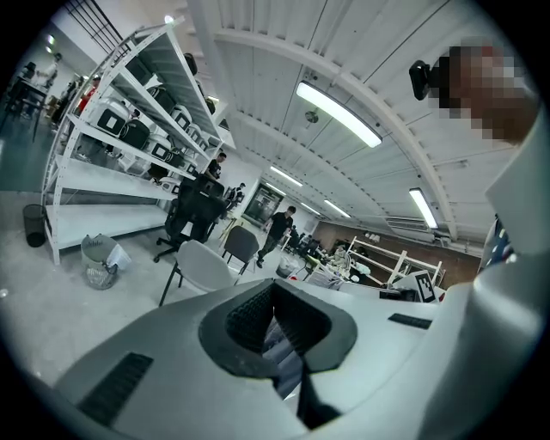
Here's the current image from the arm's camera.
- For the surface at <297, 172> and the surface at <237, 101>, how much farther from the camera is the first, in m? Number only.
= 2.1
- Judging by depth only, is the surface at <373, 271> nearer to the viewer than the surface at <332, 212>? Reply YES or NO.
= YES
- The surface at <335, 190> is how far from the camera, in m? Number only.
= 4.1
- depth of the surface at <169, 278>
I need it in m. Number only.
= 0.8
